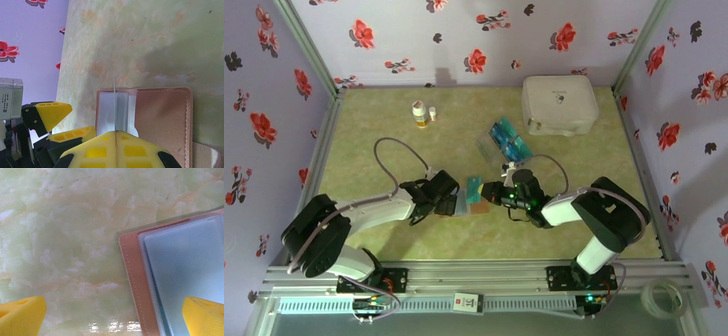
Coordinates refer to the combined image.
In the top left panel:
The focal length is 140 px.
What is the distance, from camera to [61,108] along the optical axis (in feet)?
0.847

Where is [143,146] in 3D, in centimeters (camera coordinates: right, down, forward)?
(1.6, 3.2, 7.0)

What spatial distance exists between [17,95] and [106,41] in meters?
0.161

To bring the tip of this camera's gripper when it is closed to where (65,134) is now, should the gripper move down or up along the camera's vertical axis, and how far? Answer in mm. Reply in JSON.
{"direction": "down", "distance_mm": 23}

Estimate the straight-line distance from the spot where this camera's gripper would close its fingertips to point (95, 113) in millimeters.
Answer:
161

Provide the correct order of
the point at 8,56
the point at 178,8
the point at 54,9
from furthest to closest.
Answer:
the point at 54,9, the point at 8,56, the point at 178,8

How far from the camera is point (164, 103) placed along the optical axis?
12.3 centimetres

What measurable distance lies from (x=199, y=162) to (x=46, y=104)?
0.242 meters

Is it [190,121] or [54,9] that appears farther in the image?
[54,9]

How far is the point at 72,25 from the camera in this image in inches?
19.00

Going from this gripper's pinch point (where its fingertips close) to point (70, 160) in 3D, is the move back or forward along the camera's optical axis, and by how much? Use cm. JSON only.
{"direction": "back", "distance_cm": 3.3}

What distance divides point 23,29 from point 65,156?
2.264 ft

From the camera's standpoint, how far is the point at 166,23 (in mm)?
136

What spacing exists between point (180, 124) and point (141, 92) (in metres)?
0.051

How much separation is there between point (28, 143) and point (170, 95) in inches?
7.24

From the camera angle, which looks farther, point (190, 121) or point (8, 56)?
point (8, 56)

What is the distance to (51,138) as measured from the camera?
0.150 metres

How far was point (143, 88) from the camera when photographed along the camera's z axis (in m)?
0.151

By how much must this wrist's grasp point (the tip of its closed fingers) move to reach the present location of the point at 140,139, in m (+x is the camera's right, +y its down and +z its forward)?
(0.014, -0.005, -0.016)

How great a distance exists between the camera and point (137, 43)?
0.566 ft

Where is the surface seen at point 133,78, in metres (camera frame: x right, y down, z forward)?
(0.026, -0.007, 0.169)

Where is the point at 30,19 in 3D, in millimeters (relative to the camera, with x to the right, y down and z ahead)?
(-365, -286, 594)

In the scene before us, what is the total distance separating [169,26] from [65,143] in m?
0.162

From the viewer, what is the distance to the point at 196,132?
10.1 centimetres

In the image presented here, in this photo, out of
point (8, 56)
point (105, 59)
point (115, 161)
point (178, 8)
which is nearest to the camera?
point (115, 161)

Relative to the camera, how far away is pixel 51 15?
2.092 feet

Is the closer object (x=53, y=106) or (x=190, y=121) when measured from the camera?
(x=190, y=121)
